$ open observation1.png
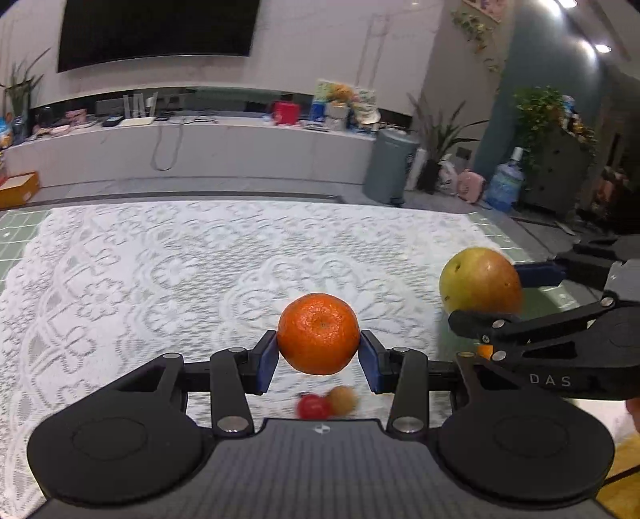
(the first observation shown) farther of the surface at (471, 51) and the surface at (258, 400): The surface at (471, 51)
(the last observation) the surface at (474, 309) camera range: 0.17m
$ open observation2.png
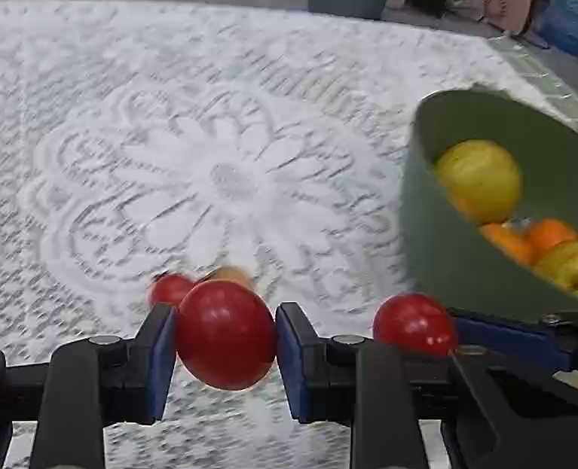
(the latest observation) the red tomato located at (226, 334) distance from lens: 0.14m
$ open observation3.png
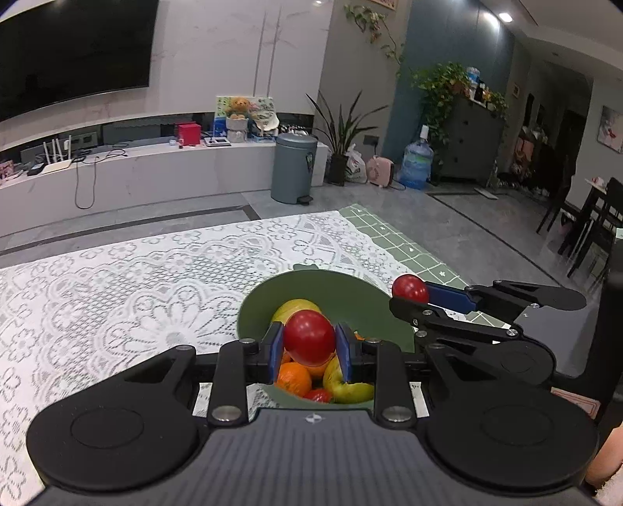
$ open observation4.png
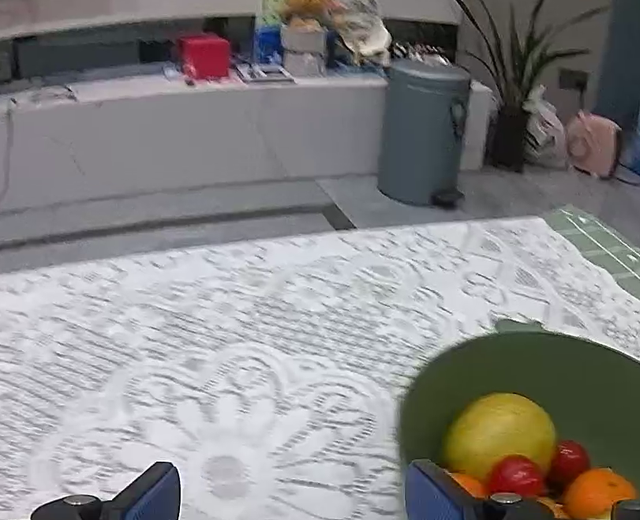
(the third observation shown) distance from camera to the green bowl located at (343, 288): 0.39m
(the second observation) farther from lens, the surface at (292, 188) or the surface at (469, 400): The surface at (292, 188)
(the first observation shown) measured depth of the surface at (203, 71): 1.35m
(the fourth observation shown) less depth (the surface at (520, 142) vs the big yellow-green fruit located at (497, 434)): The big yellow-green fruit located at (497, 434)
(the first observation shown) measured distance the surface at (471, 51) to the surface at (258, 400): 2.53m
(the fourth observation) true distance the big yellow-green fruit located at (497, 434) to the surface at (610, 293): 0.33m
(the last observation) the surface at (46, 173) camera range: 1.56m
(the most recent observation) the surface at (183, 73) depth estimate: 1.74m
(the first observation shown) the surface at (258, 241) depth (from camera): 0.42m
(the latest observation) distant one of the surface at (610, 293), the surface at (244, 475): The surface at (610, 293)
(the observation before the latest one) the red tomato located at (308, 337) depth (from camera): 0.14m
